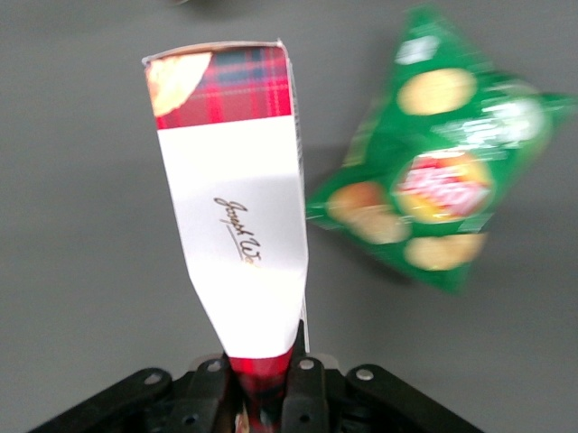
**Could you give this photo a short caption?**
Gripper holding a snack box near a green packet

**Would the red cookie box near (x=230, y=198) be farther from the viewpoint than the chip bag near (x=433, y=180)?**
no

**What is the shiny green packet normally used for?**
It is normally used to hold snack food and keep it fresh.

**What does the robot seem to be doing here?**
Picking up or moving a packaged snack

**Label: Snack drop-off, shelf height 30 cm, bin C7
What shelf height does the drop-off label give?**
30 cm

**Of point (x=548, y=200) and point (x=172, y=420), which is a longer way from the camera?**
point (x=548, y=200)

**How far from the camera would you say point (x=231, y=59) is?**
approx. 94 millimeters

